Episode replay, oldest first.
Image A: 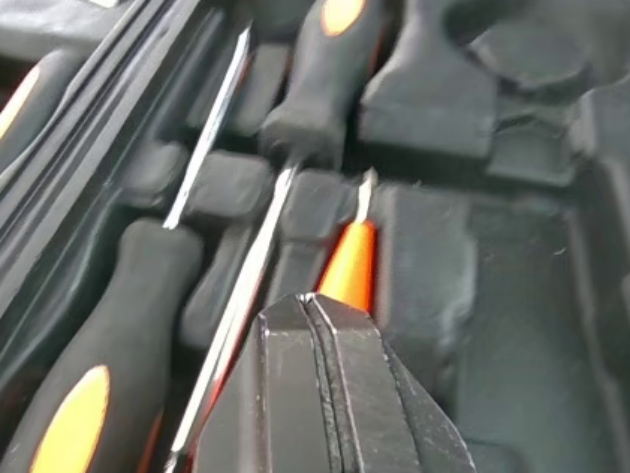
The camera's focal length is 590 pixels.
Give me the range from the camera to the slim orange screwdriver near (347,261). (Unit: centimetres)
It's 12.3 centimeters away.
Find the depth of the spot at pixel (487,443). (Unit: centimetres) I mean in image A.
It's about 11.2 centimeters away.
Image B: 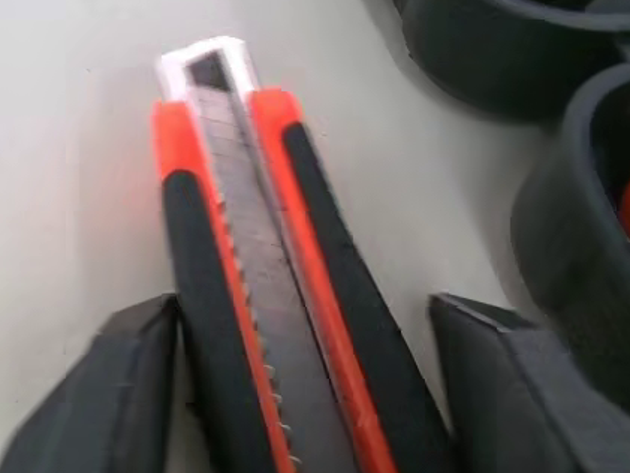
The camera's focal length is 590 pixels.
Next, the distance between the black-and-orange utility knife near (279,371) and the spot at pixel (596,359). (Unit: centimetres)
Estimated: 4.7 centimeters.
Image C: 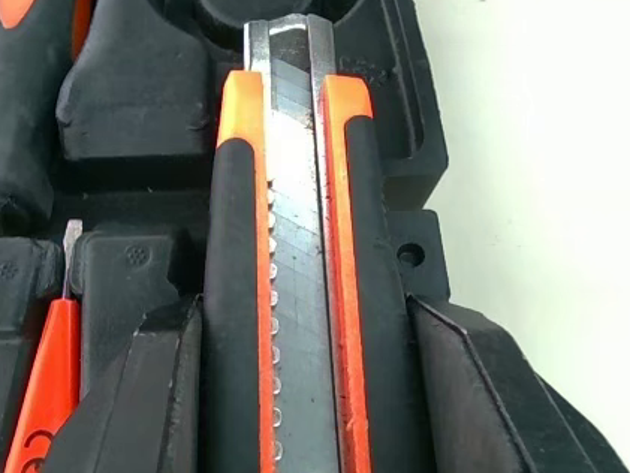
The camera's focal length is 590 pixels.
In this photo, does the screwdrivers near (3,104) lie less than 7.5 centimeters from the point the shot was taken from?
no
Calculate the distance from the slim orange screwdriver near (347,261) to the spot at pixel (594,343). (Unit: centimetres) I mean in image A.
Looks like 5.6 centimeters.
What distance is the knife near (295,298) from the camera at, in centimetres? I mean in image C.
Its depth is about 9.5 centimeters.
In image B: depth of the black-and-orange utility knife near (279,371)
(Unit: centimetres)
That's 8.9 centimeters.
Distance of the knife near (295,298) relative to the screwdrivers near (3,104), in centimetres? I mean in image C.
The distance is about 8.4 centimeters.
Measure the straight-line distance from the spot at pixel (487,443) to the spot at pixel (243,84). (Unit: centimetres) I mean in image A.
Close to 11.8 centimeters.
